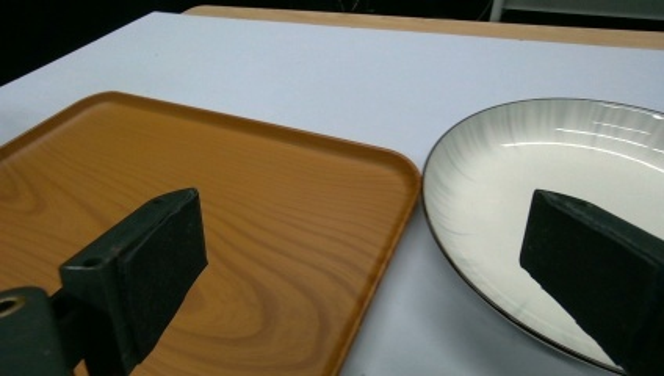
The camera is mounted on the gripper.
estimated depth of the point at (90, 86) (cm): 42.0
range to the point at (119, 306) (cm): 6.0
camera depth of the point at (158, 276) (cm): 7.0
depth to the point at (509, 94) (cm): 29.9
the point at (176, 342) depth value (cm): 17.9
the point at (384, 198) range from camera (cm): 22.8
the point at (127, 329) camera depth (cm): 6.2
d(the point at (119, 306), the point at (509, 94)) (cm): 32.5
